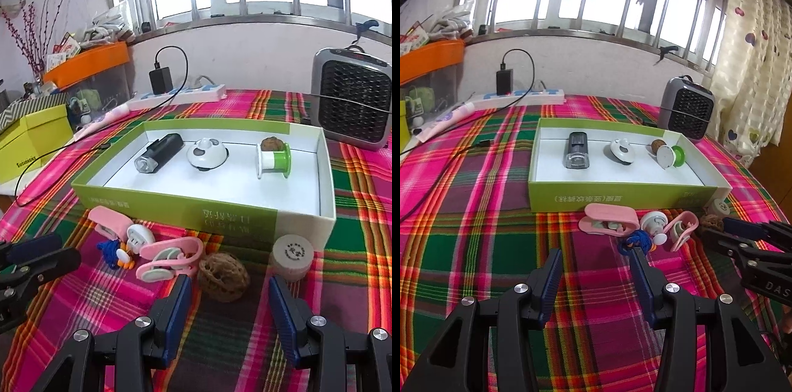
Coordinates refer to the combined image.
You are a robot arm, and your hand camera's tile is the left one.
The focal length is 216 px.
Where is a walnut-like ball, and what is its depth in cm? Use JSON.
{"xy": [224, 276], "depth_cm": 11.5}
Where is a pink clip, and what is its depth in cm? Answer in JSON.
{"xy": [109, 222], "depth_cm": 15.5}
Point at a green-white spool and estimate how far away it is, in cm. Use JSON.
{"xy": [273, 161], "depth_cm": 18.8}
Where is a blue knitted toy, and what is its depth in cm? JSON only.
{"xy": [114, 254], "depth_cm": 14.1}
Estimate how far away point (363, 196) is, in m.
0.181
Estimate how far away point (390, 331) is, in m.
0.098
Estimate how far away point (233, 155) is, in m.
0.236
